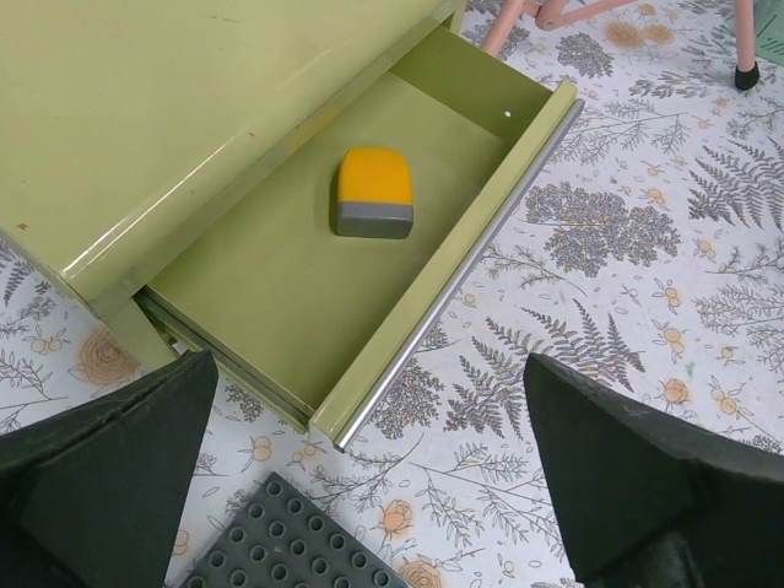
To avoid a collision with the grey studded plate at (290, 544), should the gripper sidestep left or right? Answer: right
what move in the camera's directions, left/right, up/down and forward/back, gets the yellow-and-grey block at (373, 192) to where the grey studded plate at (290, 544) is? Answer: 4.8 cm to the left, 20.2 cm down, 0.2 cm forward
